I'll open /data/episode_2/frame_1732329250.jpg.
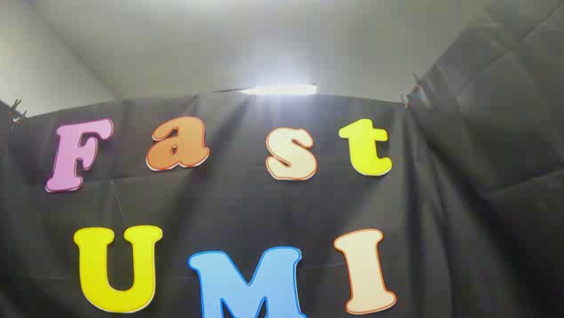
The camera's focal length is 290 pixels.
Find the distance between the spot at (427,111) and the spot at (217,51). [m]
2.403
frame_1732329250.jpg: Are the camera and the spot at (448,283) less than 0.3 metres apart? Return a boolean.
False
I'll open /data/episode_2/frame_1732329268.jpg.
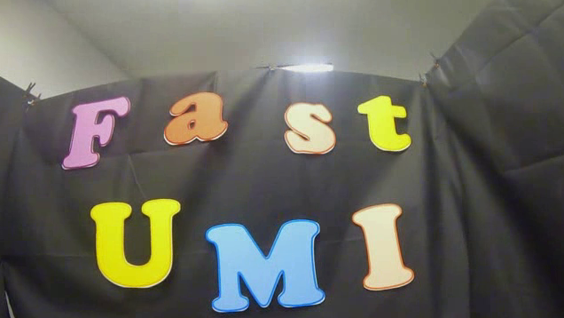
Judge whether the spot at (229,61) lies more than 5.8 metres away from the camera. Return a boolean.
False
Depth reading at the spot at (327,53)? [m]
3.048
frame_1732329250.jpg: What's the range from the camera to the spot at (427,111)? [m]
1.004
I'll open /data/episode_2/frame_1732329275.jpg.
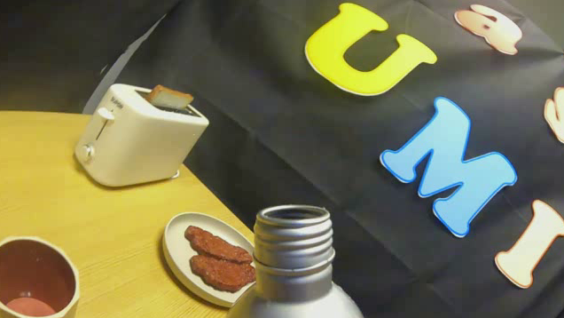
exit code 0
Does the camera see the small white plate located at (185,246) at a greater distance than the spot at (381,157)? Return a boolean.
False
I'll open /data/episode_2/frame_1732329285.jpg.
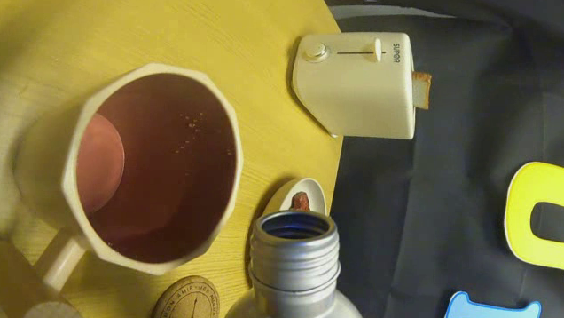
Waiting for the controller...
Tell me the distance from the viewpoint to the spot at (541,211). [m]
0.483
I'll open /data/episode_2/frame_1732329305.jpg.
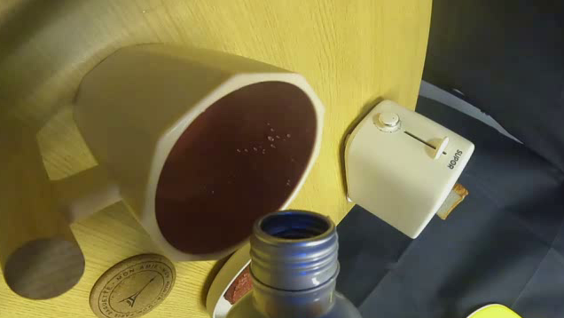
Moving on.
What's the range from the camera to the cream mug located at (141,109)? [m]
0.084
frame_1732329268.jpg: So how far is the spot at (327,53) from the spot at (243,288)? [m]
2.984
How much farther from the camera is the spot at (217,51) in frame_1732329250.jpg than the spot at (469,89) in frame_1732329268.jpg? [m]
1.991
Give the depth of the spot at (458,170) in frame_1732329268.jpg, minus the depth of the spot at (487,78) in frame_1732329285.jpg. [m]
0.254
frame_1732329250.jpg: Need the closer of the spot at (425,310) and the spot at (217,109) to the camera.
spot at (425,310)
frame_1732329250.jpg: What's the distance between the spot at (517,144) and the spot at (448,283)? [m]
0.538
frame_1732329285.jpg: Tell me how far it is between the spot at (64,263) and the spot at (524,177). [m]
0.788
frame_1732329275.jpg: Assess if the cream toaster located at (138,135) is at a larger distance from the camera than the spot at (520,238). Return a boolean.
False
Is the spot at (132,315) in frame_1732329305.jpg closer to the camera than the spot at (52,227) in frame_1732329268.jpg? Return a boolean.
True
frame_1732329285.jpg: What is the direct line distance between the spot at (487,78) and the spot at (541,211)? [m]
0.414
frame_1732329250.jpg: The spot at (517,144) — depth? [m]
0.544
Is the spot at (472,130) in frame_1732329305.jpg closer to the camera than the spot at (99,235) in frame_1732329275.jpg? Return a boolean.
False
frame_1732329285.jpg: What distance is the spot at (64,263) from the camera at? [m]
0.072
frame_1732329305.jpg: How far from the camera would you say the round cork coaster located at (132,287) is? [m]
0.217
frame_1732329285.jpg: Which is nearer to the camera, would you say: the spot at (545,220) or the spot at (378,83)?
spot at (378,83)
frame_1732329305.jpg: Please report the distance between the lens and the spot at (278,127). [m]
0.137
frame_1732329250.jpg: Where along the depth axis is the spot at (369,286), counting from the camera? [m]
0.758
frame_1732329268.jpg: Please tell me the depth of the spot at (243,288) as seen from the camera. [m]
0.733
